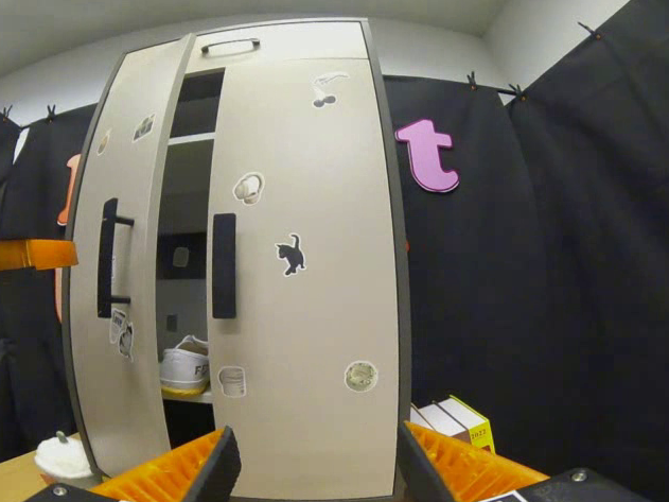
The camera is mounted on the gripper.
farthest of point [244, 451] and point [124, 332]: Point [244, 451].
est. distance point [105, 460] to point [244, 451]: 24.5 cm.
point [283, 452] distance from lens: 42.8 cm.
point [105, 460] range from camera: 35.4 cm.
